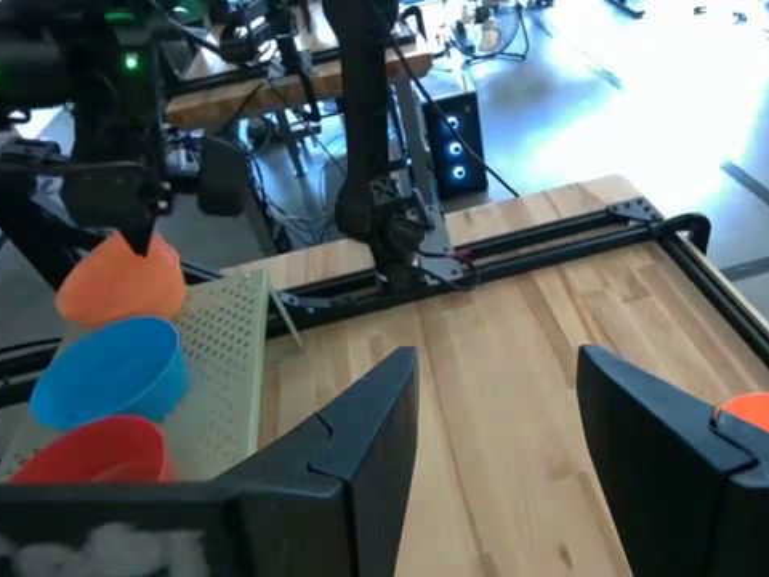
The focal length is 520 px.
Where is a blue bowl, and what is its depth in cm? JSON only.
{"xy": [119, 374], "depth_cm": 48.2}
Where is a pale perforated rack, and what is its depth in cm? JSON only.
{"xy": [212, 425], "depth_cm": 43.5}
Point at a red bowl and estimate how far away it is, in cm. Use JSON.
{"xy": [112, 451], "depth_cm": 39.9}
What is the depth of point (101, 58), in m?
0.360
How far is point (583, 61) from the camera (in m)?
3.612
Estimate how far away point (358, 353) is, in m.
0.662
